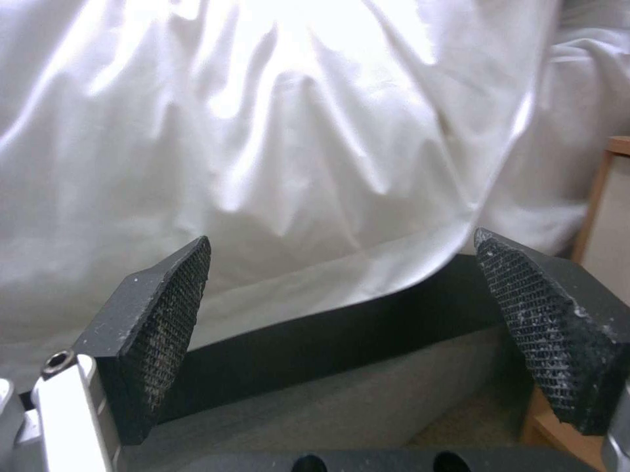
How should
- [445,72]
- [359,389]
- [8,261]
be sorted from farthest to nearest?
1. [359,389]
2. [445,72]
3. [8,261]

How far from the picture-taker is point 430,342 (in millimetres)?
507

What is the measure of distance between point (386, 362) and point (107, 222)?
1.261 feet

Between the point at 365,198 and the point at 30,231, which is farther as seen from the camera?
the point at 365,198

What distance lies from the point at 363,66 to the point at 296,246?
0.445ft

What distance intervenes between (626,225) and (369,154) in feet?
1.34

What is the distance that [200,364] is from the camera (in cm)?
35.1

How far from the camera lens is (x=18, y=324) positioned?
23.6cm

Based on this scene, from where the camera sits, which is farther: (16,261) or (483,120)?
(483,120)

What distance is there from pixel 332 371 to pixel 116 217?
307 mm

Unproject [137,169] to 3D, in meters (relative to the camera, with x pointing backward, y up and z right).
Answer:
(-0.229, 0.035, -0.129)

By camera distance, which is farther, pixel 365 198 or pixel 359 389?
pixel 359 389

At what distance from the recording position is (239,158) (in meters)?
0.25

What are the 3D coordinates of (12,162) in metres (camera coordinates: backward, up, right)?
(-0.205, 0.035, -0.198)

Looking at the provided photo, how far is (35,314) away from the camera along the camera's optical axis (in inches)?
9.31

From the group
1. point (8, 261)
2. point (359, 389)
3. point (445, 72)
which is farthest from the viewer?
point (359, 389)

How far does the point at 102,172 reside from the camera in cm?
22.2

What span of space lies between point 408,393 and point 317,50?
1.389 feet

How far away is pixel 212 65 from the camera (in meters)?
0.25

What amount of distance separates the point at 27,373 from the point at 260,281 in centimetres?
20.1

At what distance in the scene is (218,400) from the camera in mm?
378

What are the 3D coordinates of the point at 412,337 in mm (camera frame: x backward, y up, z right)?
(-486, -119, 149)

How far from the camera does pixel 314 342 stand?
1.348ft
